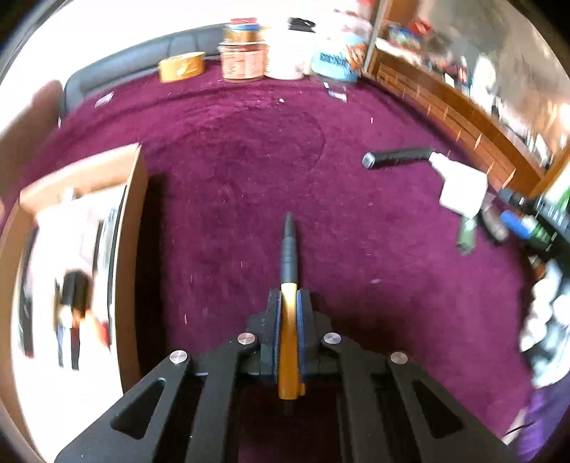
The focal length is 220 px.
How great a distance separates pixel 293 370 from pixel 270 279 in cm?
6.2

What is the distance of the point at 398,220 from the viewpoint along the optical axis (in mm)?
182

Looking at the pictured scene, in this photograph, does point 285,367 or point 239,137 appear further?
point 239,137

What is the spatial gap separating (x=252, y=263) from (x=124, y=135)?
0.868 feet

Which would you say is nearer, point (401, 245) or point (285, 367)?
point (285, 367)

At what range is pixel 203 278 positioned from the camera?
0.134 meters

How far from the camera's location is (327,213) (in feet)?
0.573

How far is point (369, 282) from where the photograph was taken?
0.481ft

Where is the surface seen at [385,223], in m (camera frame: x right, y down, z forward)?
(0.087, -0.015, 0.178)

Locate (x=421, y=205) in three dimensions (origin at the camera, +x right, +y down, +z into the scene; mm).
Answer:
(144, -37, 198)

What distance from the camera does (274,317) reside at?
0.093 metres

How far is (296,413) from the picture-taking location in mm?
97

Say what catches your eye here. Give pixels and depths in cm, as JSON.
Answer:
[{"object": "black handle", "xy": [395, 159], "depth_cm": 22.1}, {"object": "purple carpet", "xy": [249, 160], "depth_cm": 19.8}, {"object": "wooden cabinet", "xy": [445, 107], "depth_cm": 63.9}, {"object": "pen", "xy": [290, 249], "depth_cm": 14.1}, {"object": "open cardboard box", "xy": [132, 232], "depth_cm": 12.4}, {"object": "white block", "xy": [460, 189], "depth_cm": 17.7}]

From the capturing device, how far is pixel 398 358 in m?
0.063

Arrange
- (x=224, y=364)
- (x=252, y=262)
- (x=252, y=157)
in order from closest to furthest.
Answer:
1. (x=224, y=364)
2. (x=252, y=262)
3. (x=252, y=157)

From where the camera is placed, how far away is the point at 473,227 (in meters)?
0.179

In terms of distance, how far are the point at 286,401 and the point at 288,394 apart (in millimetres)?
11

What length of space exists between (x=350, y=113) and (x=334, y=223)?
224mm
